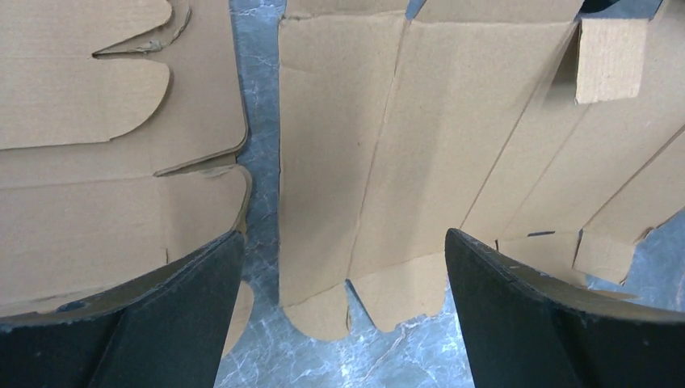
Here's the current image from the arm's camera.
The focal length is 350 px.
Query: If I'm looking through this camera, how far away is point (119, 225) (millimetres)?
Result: It's 195mm away.
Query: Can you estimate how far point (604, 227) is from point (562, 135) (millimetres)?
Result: Estimated: 147mm.
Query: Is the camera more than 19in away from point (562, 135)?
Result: No
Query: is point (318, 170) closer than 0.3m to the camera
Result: Yes
